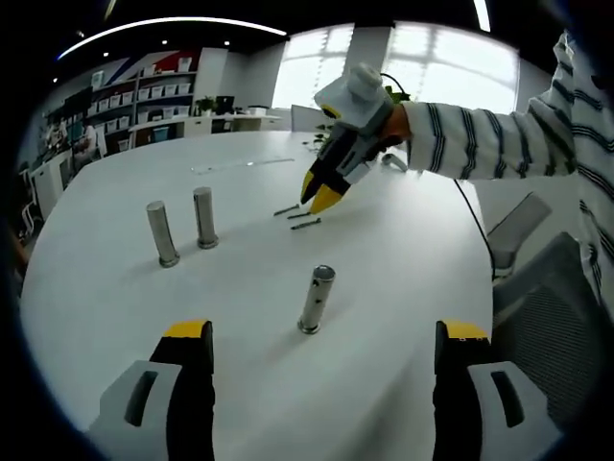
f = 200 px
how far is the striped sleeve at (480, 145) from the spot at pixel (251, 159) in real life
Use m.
approx. 0.518 meters

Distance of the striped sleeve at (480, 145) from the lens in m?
approx. 0.187 meters

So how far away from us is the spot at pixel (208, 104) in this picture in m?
approx. 2.303 meters

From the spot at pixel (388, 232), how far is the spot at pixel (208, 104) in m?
approx. 3.387 meters

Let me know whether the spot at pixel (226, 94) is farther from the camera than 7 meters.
no

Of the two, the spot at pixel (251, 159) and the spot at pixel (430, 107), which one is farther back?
the spot at pixel (251, 159)

